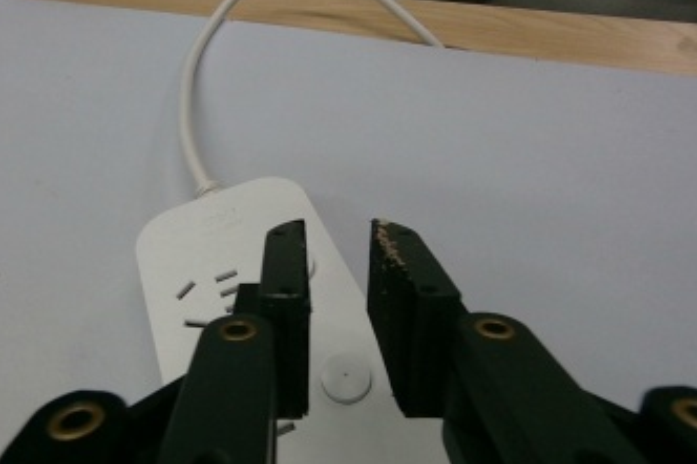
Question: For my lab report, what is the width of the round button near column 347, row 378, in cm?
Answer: 1.4 centimetres

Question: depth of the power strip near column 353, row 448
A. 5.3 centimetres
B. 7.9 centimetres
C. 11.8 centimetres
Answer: C

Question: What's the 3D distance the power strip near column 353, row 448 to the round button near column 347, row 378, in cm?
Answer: 1.8 centimetres

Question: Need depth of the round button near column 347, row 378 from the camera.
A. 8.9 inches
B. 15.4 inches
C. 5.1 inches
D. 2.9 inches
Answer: C

